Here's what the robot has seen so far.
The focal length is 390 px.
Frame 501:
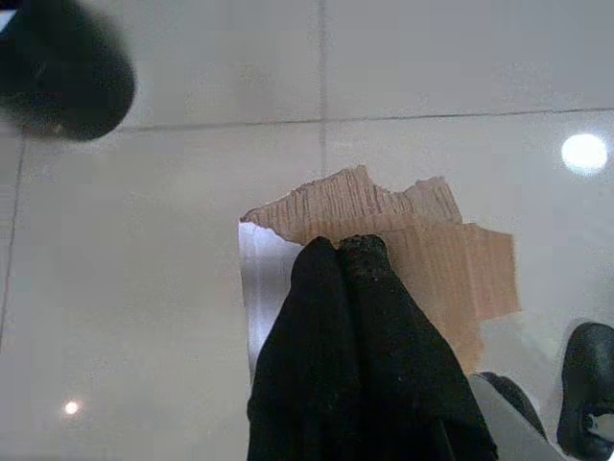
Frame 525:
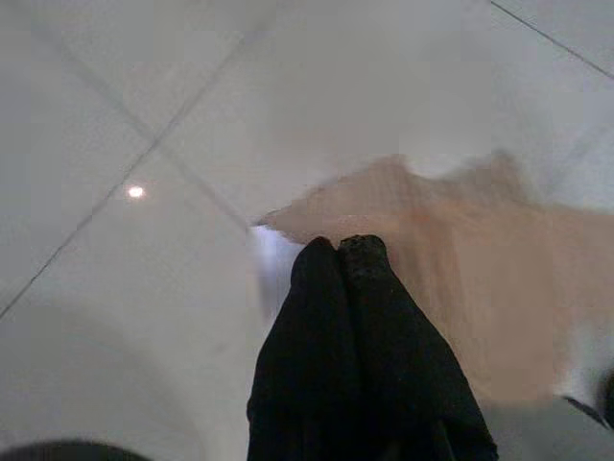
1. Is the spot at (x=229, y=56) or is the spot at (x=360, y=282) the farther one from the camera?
The spot at (x=229, y=56).
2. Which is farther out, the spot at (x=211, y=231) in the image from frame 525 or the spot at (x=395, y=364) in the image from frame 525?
The spot at (x=211, y=231) in the image from frame 525.
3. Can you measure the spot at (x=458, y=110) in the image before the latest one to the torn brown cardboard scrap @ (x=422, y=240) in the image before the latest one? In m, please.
0.558 m.
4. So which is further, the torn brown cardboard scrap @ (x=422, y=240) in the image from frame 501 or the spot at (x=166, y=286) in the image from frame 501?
The spot at (x=166, y=286) in the image from frame 501.
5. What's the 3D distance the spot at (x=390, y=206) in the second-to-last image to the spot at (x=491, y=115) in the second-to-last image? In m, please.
0.567 m.
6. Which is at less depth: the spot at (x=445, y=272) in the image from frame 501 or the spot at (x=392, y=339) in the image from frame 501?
The spot at (x=392, y=339) in the image from frame 501.
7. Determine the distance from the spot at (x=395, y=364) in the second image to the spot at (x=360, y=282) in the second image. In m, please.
0.019 m.
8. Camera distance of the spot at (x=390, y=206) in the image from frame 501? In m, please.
0.127 m.
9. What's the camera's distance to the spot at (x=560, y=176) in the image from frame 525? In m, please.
0.539 m.
